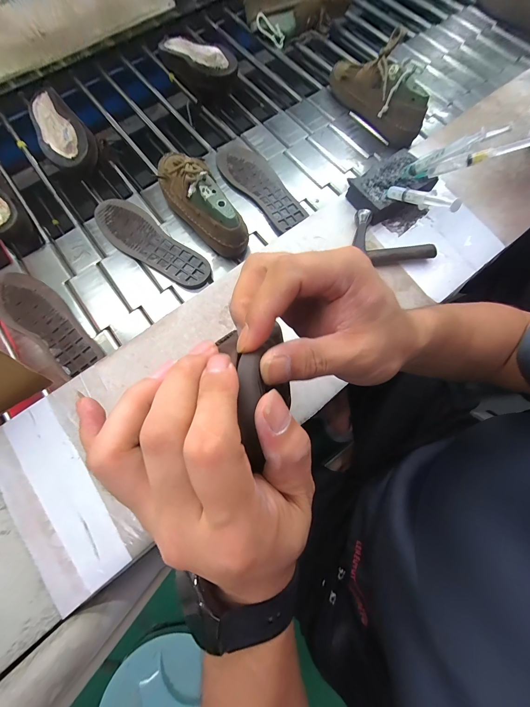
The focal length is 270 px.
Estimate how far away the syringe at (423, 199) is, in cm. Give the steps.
Opposite edges: (385, 194), (461, 204)
Real size ~ 10.9 cm
Size in pixels = sqrt((461 - 385)**2 + (204 - 194)**2) = 77 px
Depth = focal length * real size / size in pixels = 270 * 10.9 / 77 = 38.2 cm
